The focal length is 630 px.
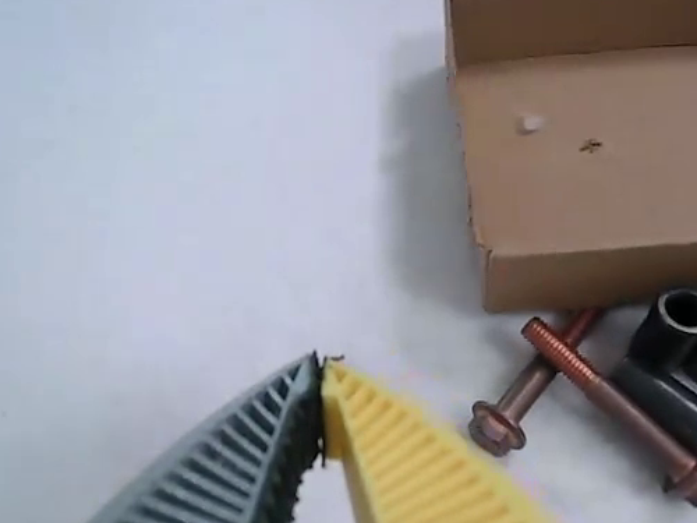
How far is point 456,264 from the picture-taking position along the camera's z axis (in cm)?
25.7

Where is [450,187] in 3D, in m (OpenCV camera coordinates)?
(0.046, -0.033, 0.280)

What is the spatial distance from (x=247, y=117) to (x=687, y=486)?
24.6 centimetres

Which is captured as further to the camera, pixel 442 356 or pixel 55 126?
pixel 55 126

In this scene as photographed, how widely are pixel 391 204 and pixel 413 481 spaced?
7.53 inches

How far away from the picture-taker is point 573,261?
20.6 centimetres

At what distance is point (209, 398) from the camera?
234mm

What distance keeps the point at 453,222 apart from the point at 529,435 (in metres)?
0.094

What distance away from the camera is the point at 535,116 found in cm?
29.1

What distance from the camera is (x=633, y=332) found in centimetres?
23.2

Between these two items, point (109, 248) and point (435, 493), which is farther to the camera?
point (109, 248)

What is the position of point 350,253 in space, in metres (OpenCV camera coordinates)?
(0.001, -0.004, 0.265)

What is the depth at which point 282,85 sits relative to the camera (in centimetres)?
33.2

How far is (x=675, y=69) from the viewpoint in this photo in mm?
301

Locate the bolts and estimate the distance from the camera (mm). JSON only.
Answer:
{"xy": [621, 409], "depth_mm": 205}

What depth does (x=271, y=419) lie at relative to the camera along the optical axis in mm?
107

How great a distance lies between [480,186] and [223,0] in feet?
0.705
